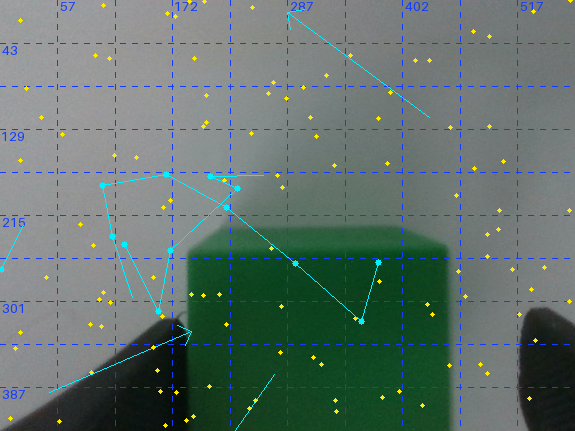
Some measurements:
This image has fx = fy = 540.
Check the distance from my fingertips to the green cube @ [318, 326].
1.5 cm, roughly.
